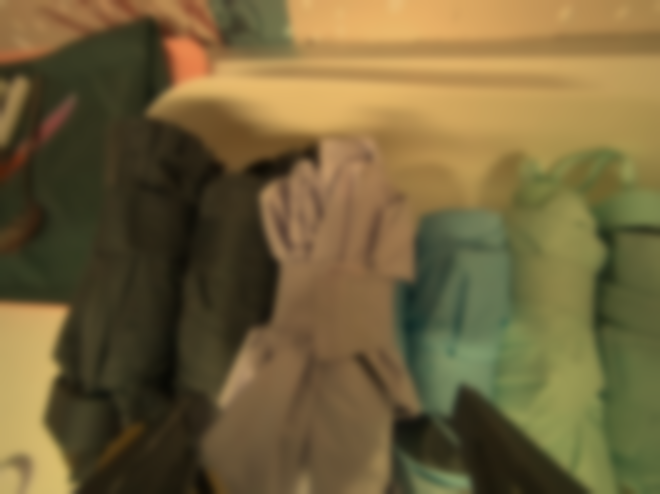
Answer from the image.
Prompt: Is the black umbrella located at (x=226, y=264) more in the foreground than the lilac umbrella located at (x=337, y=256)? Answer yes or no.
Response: no

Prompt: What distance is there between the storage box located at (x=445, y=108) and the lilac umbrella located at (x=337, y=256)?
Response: 13.5 cm

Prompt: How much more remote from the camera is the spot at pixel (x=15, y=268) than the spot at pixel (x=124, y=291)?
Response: 12.6 cm

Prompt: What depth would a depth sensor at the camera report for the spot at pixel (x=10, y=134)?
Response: 29.7 cm

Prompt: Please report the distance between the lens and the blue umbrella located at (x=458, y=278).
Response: 15.2 cm

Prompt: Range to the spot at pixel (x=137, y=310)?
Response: 14.1 cm

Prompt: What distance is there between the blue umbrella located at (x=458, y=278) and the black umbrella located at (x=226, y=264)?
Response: 12.5 cm

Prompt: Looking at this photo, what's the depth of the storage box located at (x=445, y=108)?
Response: 19.0 cm

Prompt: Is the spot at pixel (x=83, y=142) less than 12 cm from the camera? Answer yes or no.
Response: no

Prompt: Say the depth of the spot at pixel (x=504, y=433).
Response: 7.1 cm

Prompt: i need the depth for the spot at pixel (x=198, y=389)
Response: 14.9 cm

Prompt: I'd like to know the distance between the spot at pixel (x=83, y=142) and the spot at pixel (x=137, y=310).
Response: 25.2 cm

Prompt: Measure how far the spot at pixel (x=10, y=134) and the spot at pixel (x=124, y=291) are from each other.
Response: 31.9 cm

